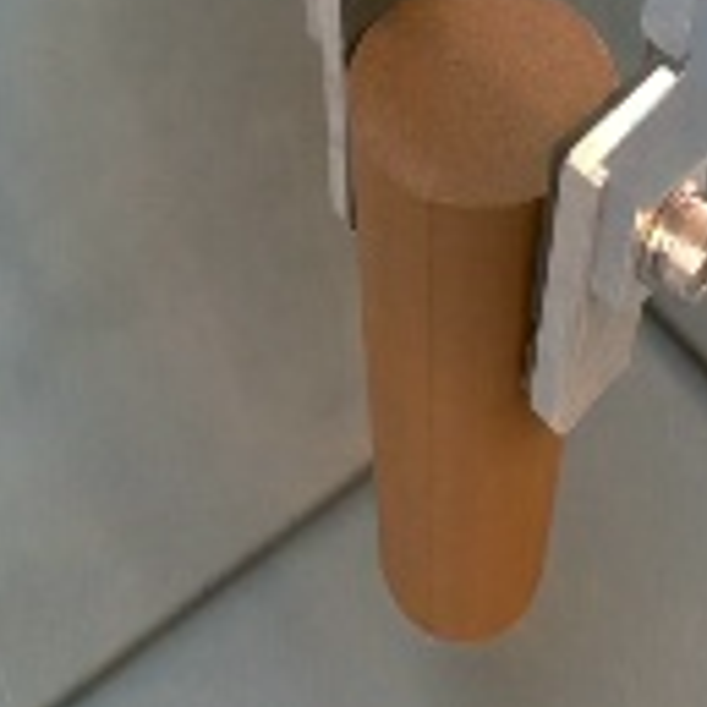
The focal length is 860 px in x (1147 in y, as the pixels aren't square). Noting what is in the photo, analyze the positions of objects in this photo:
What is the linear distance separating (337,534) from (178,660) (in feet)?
0.20

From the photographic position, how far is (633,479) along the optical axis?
0.991 feet

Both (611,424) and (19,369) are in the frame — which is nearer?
(19,369)

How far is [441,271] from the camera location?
5.07 inches

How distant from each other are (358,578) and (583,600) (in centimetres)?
7.6

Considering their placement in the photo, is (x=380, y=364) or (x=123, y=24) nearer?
(x=380, y=364)

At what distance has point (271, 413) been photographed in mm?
295

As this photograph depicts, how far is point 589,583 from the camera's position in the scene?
0.925 feet

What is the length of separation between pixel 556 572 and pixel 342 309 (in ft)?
0.33

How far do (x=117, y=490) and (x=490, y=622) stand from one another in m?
0.14

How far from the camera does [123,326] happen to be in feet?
0.91

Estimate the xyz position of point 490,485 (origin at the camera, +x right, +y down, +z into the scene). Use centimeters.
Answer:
(2.6, 1.9, 15.9)

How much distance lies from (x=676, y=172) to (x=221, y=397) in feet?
0.66

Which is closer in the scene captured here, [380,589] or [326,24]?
[326,24]

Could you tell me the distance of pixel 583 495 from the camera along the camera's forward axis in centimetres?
30.1

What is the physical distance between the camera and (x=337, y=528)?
0.997ft

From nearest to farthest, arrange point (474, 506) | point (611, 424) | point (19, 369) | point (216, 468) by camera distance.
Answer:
1. point (474, 506)
2. point (19, 369)
3. point (216, 468)
4. point (611, 424)

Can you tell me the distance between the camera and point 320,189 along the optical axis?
301 mm

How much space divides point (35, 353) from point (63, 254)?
0.079 feet

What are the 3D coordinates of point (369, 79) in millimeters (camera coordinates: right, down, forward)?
(3, -32, 136)

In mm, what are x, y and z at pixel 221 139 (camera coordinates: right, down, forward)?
(-42, -52, 289)

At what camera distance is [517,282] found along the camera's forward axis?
0.13 m

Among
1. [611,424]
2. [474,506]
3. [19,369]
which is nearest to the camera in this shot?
[474,506]
